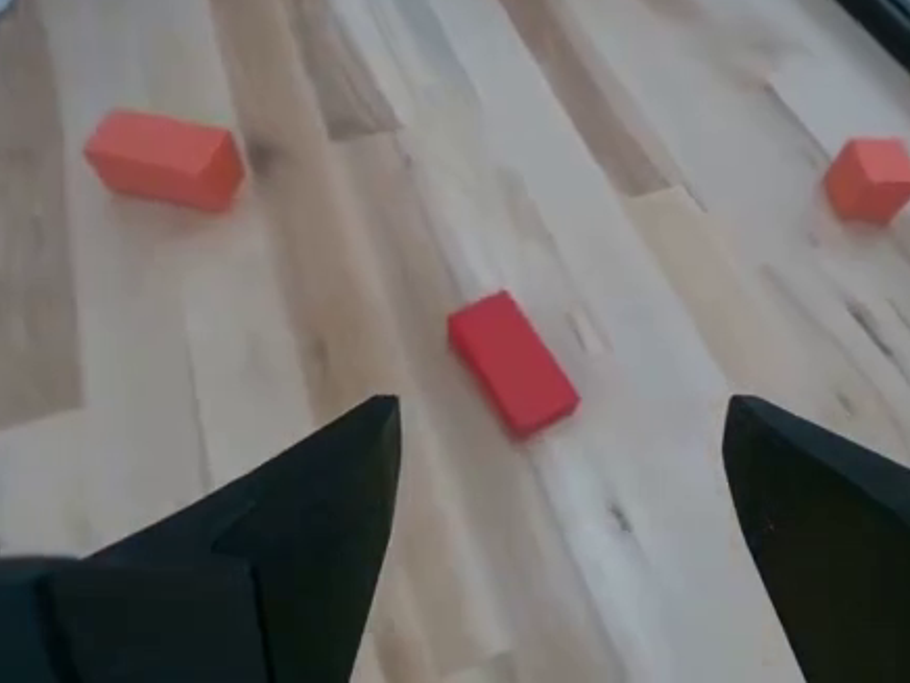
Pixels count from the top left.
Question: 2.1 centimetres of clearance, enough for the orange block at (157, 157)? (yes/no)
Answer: no

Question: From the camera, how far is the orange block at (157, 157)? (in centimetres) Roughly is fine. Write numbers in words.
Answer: thirty-one centimetres

